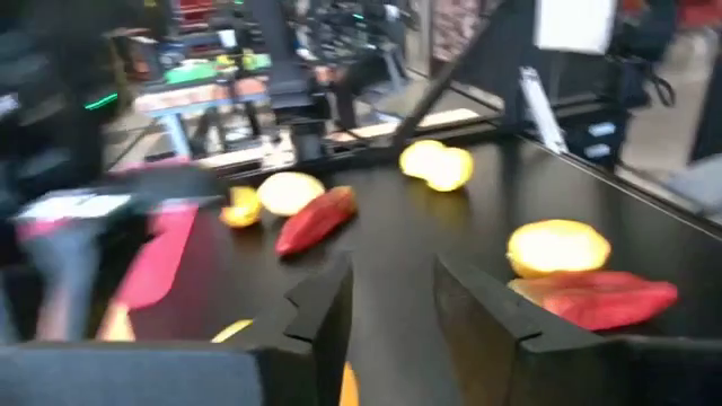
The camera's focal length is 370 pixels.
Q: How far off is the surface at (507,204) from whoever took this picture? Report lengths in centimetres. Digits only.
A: 44.5
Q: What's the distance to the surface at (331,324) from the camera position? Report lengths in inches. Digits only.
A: 2.8
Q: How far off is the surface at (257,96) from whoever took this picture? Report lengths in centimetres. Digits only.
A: 151.3
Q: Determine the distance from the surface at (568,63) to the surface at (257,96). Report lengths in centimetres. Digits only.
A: 191.5
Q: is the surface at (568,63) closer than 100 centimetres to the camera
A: no
